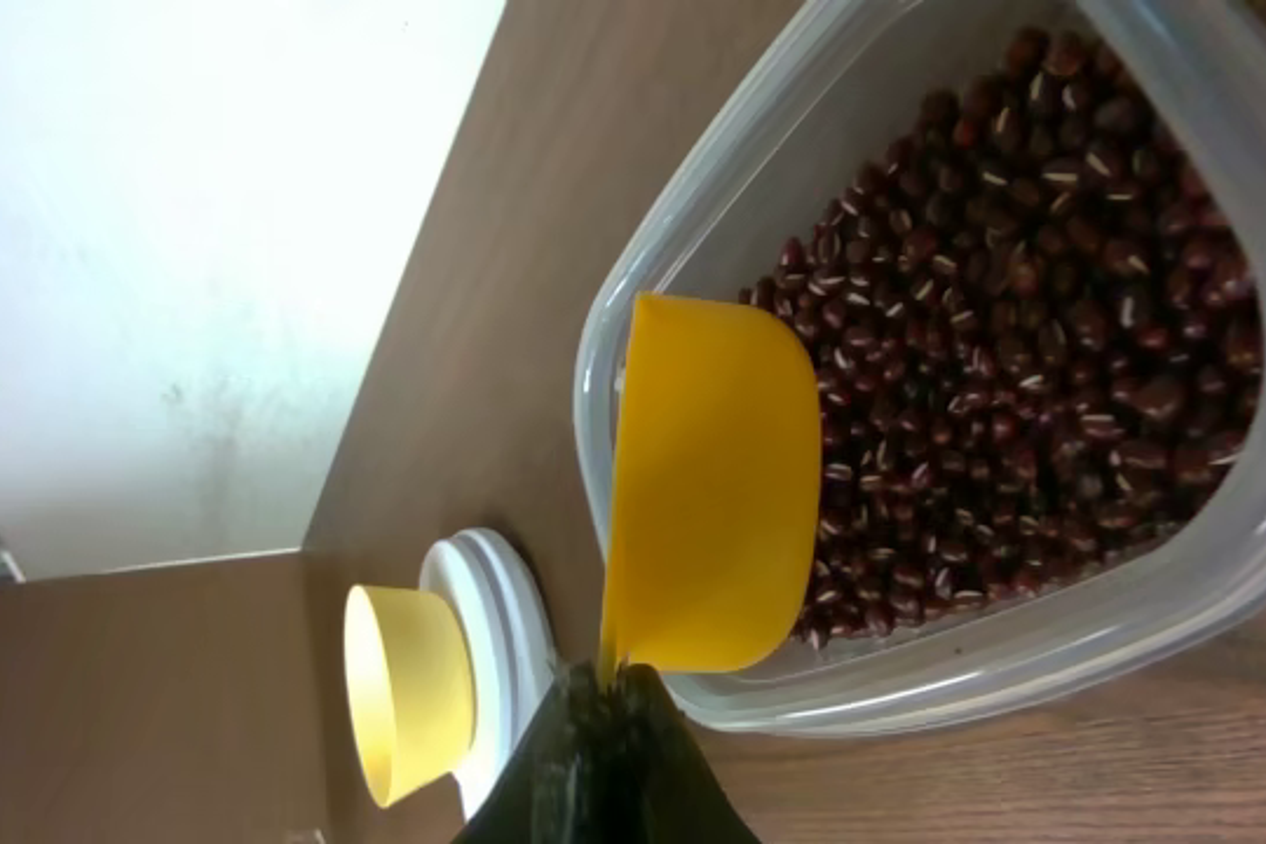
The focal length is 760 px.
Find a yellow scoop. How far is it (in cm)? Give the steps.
Position in the image: (716, 430)
Edge pixels: (613, 483), (816, 498)
Size in the image = sqrt((816 - 613)**2 + (498 - 483)**2) = 204 px
Real size ~ 3.0 cm
Depth = focal length * real size / size in the image = 760 * 3.0 / 204 = 11.2 cm
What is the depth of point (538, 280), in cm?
41.4
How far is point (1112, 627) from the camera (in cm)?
9.9
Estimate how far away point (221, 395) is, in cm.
74.7
